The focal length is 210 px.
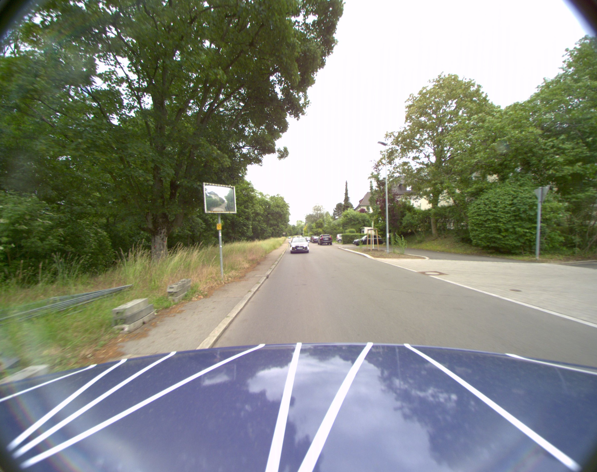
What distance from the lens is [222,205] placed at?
682cm

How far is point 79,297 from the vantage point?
18.7 ft

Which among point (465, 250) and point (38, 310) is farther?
point (465, 250)

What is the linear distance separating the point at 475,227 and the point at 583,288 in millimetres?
6546

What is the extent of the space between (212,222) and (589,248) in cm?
2624

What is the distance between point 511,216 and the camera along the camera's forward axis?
990cm

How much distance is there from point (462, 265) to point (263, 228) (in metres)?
44.4

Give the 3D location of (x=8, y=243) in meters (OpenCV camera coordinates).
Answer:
(-10.06, 0.17, 7.23)

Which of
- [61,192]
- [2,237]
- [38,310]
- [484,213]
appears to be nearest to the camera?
[38,310]

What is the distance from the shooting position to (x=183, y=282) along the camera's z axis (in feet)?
20.0

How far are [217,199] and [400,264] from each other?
30.8ft

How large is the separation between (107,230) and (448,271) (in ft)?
70.2

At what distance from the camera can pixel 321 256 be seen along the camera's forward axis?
16543 millimetres

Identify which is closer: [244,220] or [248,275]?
[248,275]

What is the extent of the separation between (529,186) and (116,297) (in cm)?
1690

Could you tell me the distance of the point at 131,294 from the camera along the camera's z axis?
17.7ft

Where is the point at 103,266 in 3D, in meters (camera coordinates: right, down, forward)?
(-9.37, 1.33, 10.01)

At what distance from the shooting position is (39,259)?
9.21 metres

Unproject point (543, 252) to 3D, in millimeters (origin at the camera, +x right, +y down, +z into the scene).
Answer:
(12444, 743, 10716)

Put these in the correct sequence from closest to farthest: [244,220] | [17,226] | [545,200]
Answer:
[17,226]
[545,200]
[244,220]

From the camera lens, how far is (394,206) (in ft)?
70.9

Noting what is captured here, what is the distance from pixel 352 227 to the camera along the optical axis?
4024cm

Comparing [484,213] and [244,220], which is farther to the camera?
[244,220]
